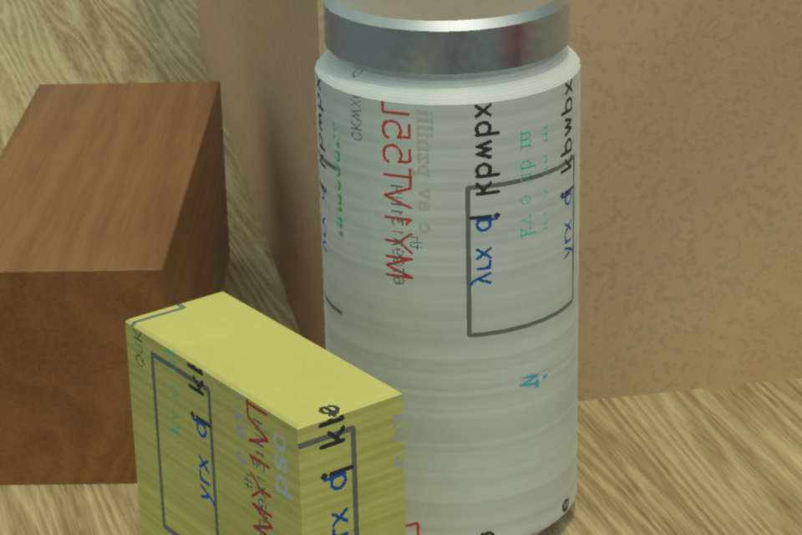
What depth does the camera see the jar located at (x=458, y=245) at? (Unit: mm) Around 557 mm.
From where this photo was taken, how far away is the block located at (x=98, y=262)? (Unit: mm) 620 mm, roughly.
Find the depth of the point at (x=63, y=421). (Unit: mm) I'd say 633 mm.
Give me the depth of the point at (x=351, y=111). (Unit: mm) The camera is 554 mm from the point at (x=351, y=111).
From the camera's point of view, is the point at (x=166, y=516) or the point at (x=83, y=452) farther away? Farther: the point at (x=83, y=452)
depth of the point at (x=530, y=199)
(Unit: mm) 559 mm from the camera.
